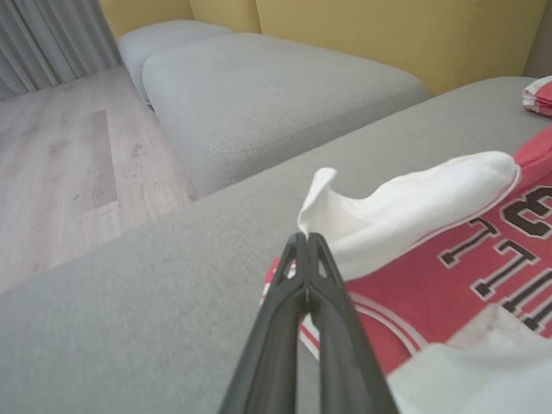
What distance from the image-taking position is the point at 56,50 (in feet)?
8.927

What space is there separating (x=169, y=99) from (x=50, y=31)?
9.159 feet

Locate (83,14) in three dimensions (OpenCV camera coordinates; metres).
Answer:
(-1.737, -1.736, 2.674)

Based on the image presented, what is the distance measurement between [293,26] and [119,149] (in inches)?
38.52

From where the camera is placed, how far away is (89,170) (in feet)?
4.285

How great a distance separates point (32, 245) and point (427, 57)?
1.297 m

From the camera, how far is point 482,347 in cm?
15.0

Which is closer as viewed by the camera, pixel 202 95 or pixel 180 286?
pixel 180 286

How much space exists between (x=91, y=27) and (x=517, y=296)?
3.618 m

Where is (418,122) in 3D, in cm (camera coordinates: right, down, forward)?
(20.7, -12.4, 39.3)

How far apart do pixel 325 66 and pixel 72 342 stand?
2.374 feet

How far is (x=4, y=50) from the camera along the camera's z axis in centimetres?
256.1

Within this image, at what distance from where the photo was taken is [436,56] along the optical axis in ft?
2.087

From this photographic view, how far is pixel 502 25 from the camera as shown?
1.836ft

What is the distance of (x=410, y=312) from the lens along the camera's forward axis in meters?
0.177

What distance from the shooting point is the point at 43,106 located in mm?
2287

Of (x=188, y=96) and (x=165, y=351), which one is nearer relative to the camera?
(x=165, y=351)

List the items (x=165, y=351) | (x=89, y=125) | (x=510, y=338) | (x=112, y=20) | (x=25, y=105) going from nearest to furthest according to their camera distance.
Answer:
(x=510, y=338), (x=165, y=351), (x=89, y=125), (x=112, y=20), (x=25, y=105)

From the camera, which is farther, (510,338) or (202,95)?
(202,95)

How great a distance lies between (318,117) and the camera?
54.7cm

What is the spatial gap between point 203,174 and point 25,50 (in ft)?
10.478

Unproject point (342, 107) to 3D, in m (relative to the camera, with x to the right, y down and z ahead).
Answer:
(0.135, -0.200, 0.562)

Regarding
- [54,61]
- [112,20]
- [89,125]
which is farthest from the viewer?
[54,61]
